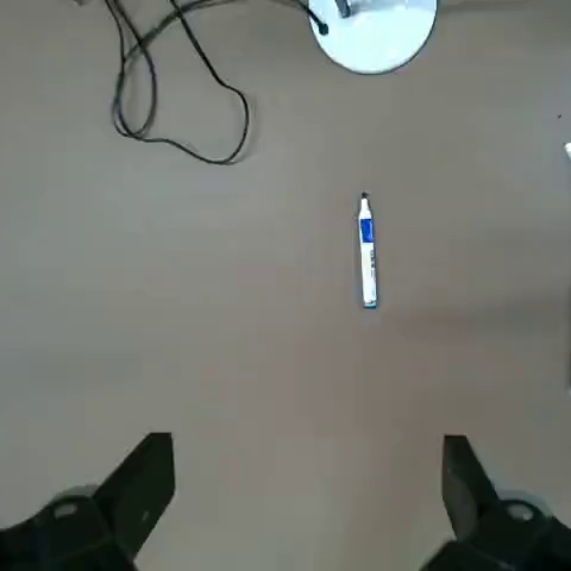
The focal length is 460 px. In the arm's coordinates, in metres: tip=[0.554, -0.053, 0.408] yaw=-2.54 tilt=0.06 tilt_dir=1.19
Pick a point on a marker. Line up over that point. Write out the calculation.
Marker: pixel (365, 217)
Spot straight below the gripper: (351, 279)
Offset right in the image ≈ 0.016 m
Offset up in the image ≈ 0.075 m
Image right, in the arm's axes = (cos(yaw), sin(yaw)) = (cos(-2.54), sin(-2.54)) = (-0.824, -0.566)
Image up, in the arm's axes = (-sin(yaw), cos(yaw)) = (0.566, -0.824)
Move = offset right × image right + offset up × image up = 0.016 × (-0.824, -0.566) + 0.075 × (0.566, -0.824) = (0.029, -0.071) m
New position = tip + move = (0.554, -0.053) + (0.029, -0.071) = (0.583, -0.124) m
Distance to move = √(0.029² + (-0.071)²) = 0.077 m
Lined up to begin with (within 0.02 m)? 0.077 ≥ 0.02, so no
